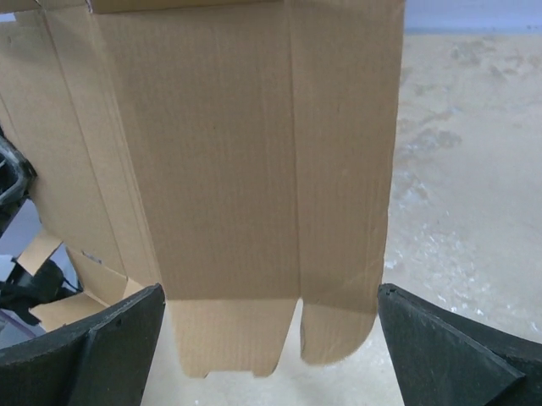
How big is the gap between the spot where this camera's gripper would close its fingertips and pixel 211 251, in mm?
60

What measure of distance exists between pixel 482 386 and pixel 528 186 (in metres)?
0.341

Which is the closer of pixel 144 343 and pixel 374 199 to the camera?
pixel 144 343

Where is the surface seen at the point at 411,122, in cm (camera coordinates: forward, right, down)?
(49.0, 18.8, -10.9)

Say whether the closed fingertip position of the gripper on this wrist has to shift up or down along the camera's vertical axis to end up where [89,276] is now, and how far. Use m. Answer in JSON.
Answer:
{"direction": "down", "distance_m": 0.028}

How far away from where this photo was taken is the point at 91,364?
8.5 centimetres

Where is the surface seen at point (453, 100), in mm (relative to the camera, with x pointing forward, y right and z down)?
(469, 235, -133)

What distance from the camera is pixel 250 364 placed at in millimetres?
216

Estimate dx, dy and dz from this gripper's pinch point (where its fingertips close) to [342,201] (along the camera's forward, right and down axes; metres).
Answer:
(0.014, 0.032, -0.038)

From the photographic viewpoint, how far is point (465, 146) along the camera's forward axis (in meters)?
0.413

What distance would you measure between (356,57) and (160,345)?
1.601ft

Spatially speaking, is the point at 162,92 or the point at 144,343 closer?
the point at 144,343

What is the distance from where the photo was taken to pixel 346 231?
0.551ft

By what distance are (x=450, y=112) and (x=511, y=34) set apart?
0.480 feet

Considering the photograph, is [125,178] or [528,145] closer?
[125,178]

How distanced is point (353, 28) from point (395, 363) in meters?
0.114

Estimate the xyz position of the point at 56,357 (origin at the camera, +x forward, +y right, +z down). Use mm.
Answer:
(72, -42, 31)

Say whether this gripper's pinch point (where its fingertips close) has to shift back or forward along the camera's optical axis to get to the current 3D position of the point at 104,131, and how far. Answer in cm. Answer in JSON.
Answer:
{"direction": "forward", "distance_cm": 5.8}

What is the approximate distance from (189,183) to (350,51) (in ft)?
0.307

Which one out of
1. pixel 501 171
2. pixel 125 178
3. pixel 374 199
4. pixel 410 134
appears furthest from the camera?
pixel 410 134

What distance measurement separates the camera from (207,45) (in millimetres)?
142

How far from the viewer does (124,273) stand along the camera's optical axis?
0.277m

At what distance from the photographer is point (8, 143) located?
0.988 feet

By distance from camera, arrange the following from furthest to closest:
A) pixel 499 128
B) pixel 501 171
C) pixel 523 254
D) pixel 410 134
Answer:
pixel 410 134 → pixel 499 128 → pixel 501 171 → pixel 523 254

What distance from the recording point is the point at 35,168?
0.293 metres

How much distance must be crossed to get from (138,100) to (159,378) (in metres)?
0.416

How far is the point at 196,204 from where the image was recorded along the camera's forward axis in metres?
0.182
